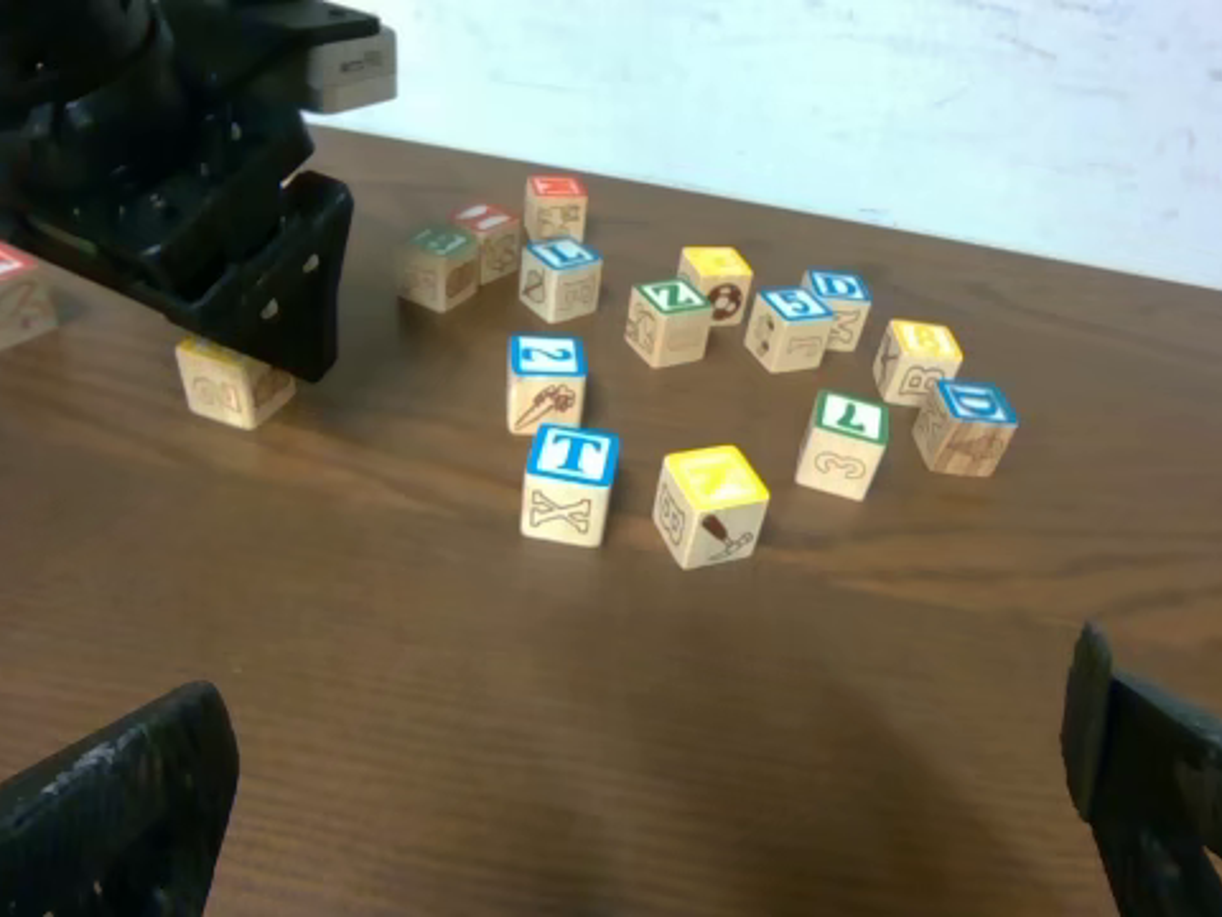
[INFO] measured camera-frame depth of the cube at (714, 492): 284 millimetres.
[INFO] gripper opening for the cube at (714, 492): 42 millimetres.
